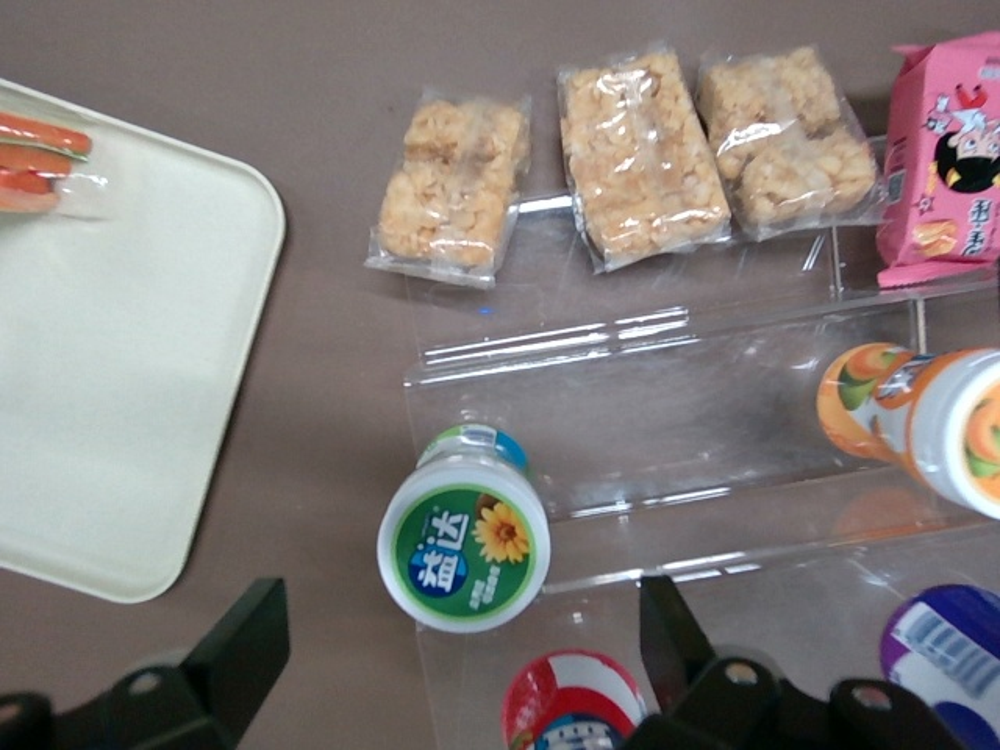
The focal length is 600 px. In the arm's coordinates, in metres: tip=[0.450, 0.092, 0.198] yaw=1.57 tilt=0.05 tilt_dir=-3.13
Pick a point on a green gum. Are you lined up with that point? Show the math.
Green gum: pixel (463, 552)
Going straight down, the gripper lands at: (476, 537)
Offset right in the picture ≈ -0.005 m
Offset up in the picture ≈ -0.004 m
Picture right, in the arm's axes = (cos(yaw), sin(yaw)) = (cos(1.57), sin(1.57)) = (0.001, 1.000)
Picture up, in the arm's axes = (-sin(yaw), cos(yaw)) = (-1.000, 0.001)
Move = offset right · picture right + offset up · picture up = -0.005 · (0.001, 1.000) + (-0.004) · (-1.000, 0.001) = (0.004, -0.005) m
New position = tip + move = (0.450, 0.092) + (0.004, -0.005) = (0.454, 0.087) m
Length of the move = √(0.004² + (-0.005)²) = 0.006 m
Lined up (within 0.02 m)? 0.006 < 0.02, so yes
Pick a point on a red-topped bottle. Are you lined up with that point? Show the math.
Red-topped bottle: pixel (574, 707)
Going straight down, the gripper lands at: (476, 537)
Offset right in the picture ≈ 0.029 m
Offset up in the picture ≈ -0.051 m
Picture right, in the arm's axes = (cos(yaw), sin(yaw)) = (cos(1.57), sin(1.57)) = (0.001, 1.000)
Picture up, in the arm's axes = (-sin(yaw), cos(yaw)) = (-1.000, 0.001)
Move = offset right · picture right + offset up · picture up = 0.029 · (0.001, 1.000) + (-0.051) · (-1.000, 0.001) = (0.051, 0.029) m
New position = tip + move = (0.450, 0.092) + (0.051, 0.029) = (0.501, 0.121) m
Length of the move = √(0.051² + 0.029²) = 0.059 m
Lined up (within 0.02 m)? 0.059 ≥ 0.02, so no
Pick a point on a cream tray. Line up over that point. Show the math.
Cream tray: pixel (108, 358)
Going straight down, the gripper lands at: (476, 537)
Offset right in the picture ≈ -0.225 m
Offset up in the picture ≈ 0.052 m
Picture right, in the arm's axes = (cos(yaw), sin(yaw)) = (cos(1.57), sin(1.57)) = (0.001, 1.000)
Picture up, in the arm's axes = (-sin(yaw), cos(yaw)) = (-1.000, 0.001)
Move = offset right · picture right + offset up · picture up = -0.225 · (0.001, 1.000) + 0.052 · (-1.000, 0.001) = (-0.052, -0.225) m
New position = tip + move = (0.450, 0.092) + (-0.052, -0.225) = (0.398, -0.133) m
Length of the move = √((-0.052)² + (-0.225)²) = 0.231 m
Already lined up (within 0.02 m)? 0.231 ≥ 0.02, so no
